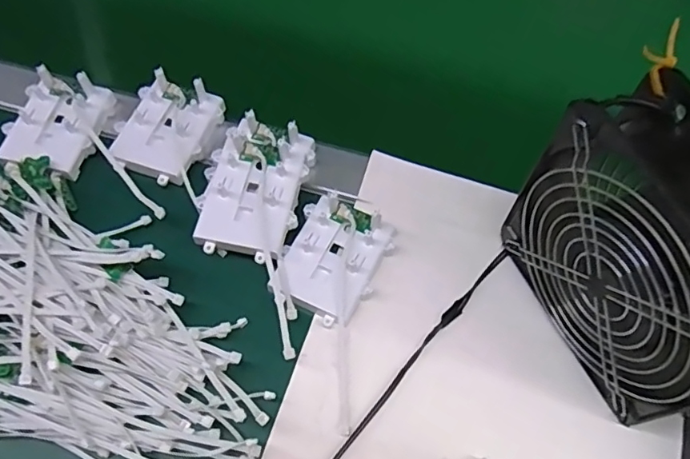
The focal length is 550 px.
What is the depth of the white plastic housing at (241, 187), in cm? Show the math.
Edges: (251, 109), (211, 253)
Real size ≈ 10.5 cm
Size in the image = √((251 - 211)² + (253 - 109)²) = 149 px
Distance = focal length × real size / size in the image = 550 × 10.5 / 149 = 38.8 cm
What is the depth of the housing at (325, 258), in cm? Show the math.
Edges: (360, 201), (304, 307)
Real size ≈ 8.3 cm
Size in the image = √((360 - 304)² + (307 - 201)²) = 120 px
Distance = focal length × real size / size in the image = 550 × 8.3 / 120 = 38.0 cm
